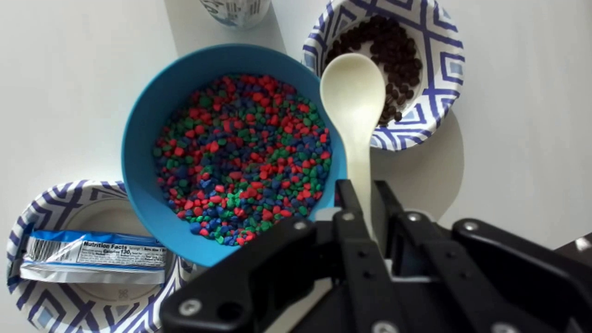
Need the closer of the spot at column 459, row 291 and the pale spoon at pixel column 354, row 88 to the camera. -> Should be the spot at column 459, row 291.
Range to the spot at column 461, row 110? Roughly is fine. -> 35 centimeters or so.
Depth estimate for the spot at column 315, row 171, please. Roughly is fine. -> About 29 centimeters from the camera.
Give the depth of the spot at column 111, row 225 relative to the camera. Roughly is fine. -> Roughly 32 centimeters.
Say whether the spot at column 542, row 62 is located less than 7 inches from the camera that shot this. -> No.
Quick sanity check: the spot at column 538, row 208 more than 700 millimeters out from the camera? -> No.
